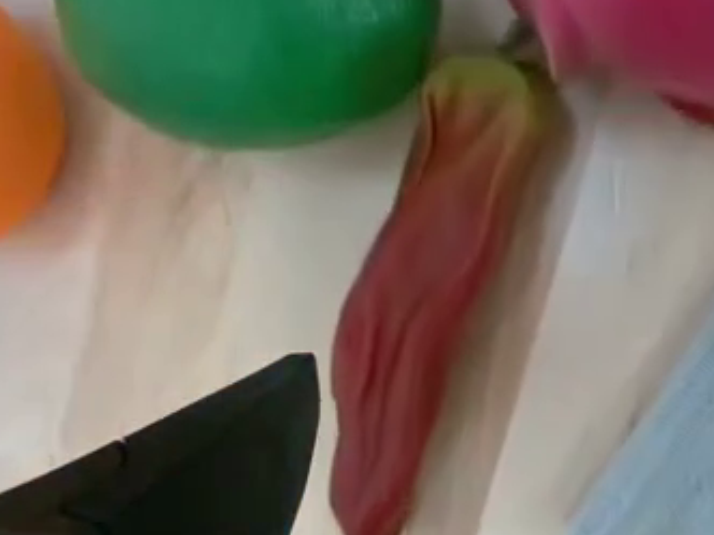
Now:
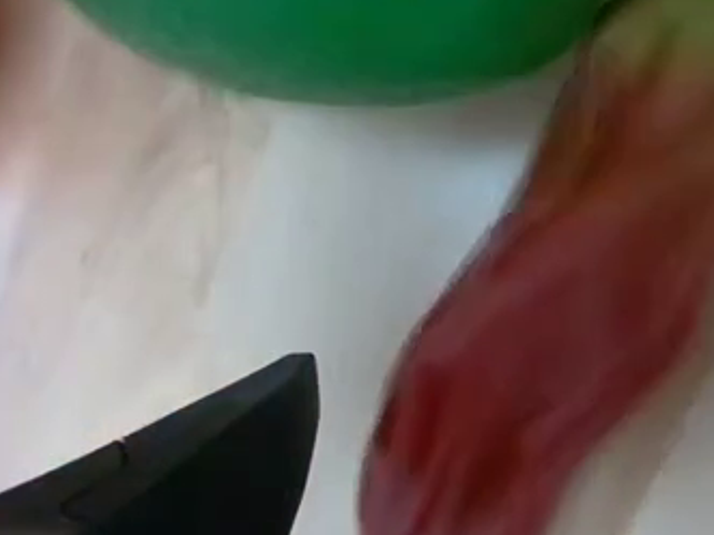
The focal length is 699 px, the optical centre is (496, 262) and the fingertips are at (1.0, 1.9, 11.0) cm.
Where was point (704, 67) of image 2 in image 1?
[479, 95]
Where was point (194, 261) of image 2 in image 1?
[215, 270]
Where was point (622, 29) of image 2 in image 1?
[432, 82]
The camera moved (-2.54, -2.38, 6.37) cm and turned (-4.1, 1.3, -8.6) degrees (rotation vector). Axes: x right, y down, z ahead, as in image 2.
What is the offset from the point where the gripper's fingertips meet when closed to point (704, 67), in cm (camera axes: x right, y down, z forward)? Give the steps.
In image 1: (479, 95)
Lens distortion: small
Without the rotation = (479, 95) rotated by (4.1, -1.3, 8.6) degrees = (492, 39)
Shift in x = 492 - 704 = -212 px
Pixels from centre = 492 - 496 = -4 px
Depth = (focal length * move right - pixels from centre * move ahead) / shift = (699 * (-2.54) - (-4) * 6.37) / (-212) = (-1775.46 - (-25.48)) / (-212) = -1749.98 / (-212) = 8.3 cm
Right of the camera = (x - centre x) * depth / focal length = (704 - 496) * 8.3 / 699 = 2.5 cm
Down from the camera = (y - centre y) * depth / focal length = (67 - 262) * 8.3 / 699 = -2.3 cm
From the fingertips = (right, down, depth) - fingertips = (2.5, -2.3, 8.3) - (1.0, 1.9, 11.0) = (1.5, -4.2, -2.7) cm
Would closing now pinch that exact spot? no
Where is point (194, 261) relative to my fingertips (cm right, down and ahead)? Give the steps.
In image 1: (215, 270)
Lens distortion: small
Without the rotation = (215, 270) rotated by (4.1, -1.3, 8.6) degrees = (201, 176)
Shift in y = 176 - 261 = -85 px
Pixels from centre = 176 - 262 = -86 px
Depth = (focal length * move down - pixels from centre * move ahead) / shift = (699 * (-2.38) - (-86) * 6.37) / (-85) = (-1663.62 - (-547.82)) / (-85) = -1115.8 / (-85) = 13.1 cm
Right of the camera = (x - centre x) * depth / focal length = (194 - 496) * 13.1 / 699 = -5.7 cm
Down from the camera = (y - centre y) * depth / focal length = (261 - 262) * 13.1 / 699 = 0.0 cm
From the fingertips = (right, down, depth) - fingertips = (-5.7, 0.0, 13.1) - (1.0, 1.9, 11.0) = (-6.7, -1.9, 2.1) cm
Would closing now pinch that exact spot? no
